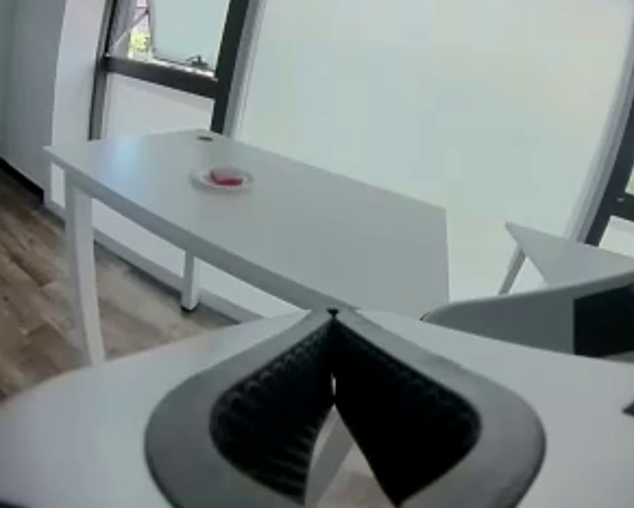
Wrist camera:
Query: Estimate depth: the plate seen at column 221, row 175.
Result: 0.726m
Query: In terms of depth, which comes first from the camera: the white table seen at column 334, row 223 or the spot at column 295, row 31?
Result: The white table seen at column 334, row 223
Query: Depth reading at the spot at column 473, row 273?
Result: 1.389m
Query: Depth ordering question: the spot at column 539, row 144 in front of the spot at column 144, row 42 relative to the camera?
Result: Yes
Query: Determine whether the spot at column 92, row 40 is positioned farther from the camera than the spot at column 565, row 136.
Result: Yes
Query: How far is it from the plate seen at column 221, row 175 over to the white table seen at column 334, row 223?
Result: 0.283m
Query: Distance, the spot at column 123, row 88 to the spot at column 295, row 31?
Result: 1.099m
